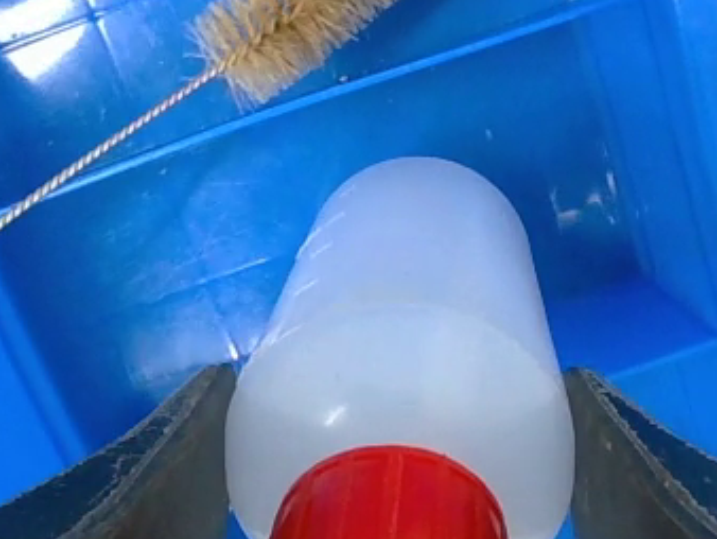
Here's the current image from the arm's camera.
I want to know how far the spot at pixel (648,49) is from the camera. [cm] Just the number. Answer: 17.4
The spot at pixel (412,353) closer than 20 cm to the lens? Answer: Yes
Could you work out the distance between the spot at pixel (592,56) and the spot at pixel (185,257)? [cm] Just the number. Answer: 12.8
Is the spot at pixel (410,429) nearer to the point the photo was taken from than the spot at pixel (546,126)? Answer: Yes
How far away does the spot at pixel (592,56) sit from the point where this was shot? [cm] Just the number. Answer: 21.9
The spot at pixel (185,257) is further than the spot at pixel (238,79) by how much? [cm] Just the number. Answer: 5.4
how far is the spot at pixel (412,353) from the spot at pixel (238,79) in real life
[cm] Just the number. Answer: 10.0
